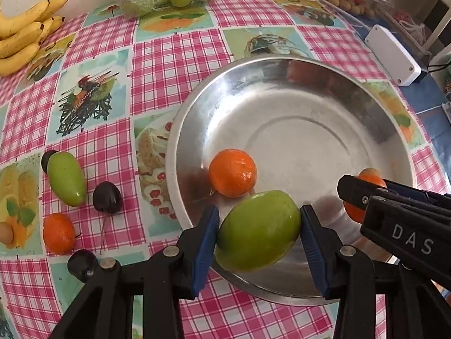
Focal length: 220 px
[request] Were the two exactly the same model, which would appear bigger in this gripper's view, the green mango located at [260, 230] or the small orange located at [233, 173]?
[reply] the green mango
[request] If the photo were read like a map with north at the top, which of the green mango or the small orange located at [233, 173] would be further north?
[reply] the small orange
